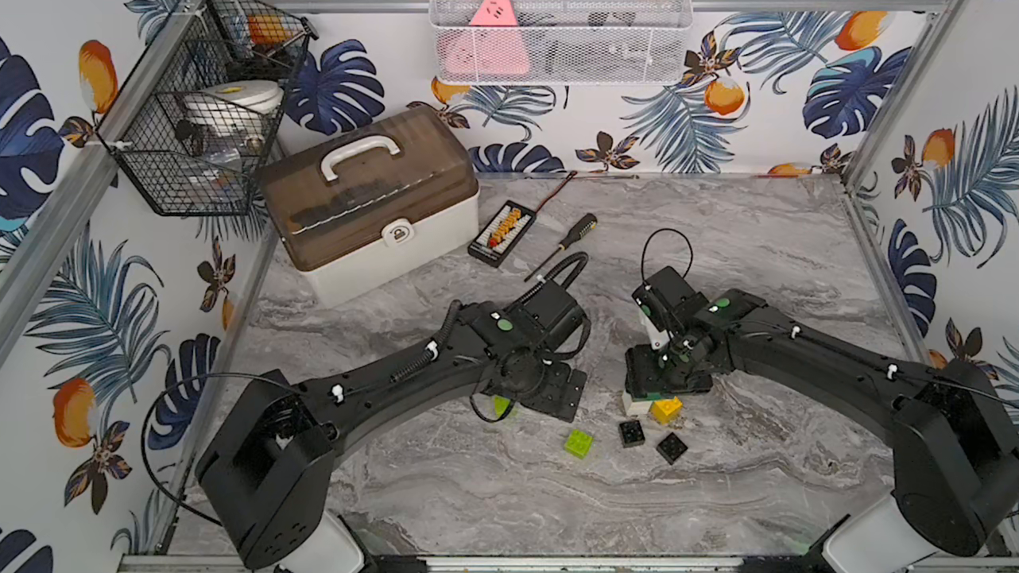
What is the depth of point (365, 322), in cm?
102.2
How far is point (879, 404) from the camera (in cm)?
48.2
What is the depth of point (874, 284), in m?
1.097
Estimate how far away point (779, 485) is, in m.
0.852
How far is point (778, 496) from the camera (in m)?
0.841
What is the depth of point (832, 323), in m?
1.018
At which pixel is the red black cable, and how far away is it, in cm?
(570, 176), 123.6 cm
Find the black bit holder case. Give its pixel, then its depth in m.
(501, 234), 1.113 m
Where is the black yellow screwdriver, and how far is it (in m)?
(589, 222), 1.125 m
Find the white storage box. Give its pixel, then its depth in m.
(373, 204), 0.904 m
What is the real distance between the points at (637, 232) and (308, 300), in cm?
61.4
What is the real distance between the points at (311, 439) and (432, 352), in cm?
12.9
